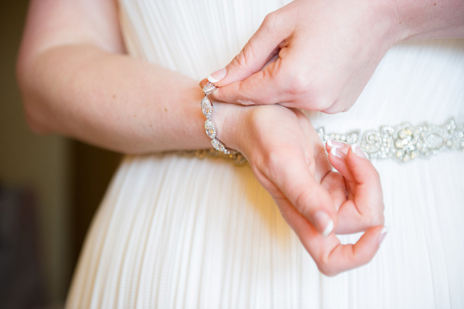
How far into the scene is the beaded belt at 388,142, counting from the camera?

Roughly 45.7 cm

